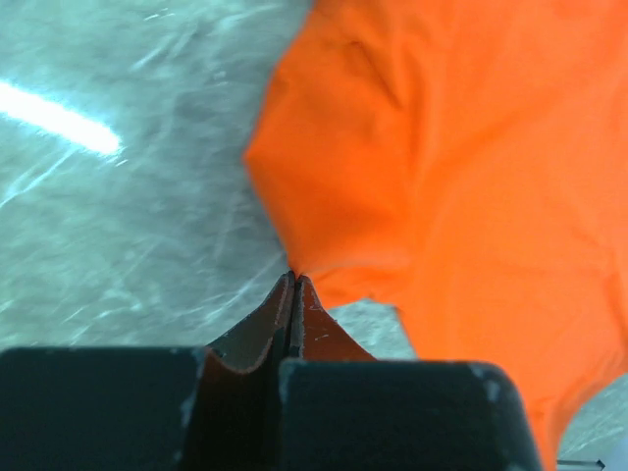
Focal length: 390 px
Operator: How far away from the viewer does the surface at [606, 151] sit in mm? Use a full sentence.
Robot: The surface at [606, 151] is at a depth of 310mm.
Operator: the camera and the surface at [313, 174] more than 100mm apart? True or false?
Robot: true
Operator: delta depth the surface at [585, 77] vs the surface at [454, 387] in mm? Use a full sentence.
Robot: From the viewpoint, the surface at [585, 77] is farther than the surface at [454, 387] by approximately 235mm.
